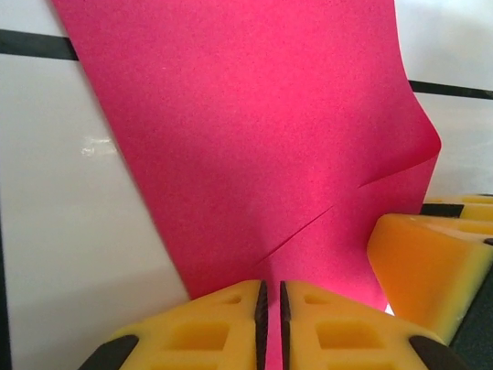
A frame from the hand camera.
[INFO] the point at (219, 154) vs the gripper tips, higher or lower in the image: Higher.
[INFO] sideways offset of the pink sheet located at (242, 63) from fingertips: Left: 0.3 in.
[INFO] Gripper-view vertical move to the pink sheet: Up.
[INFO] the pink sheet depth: 3.4 in.
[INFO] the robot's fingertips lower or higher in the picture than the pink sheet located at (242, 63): Lower.
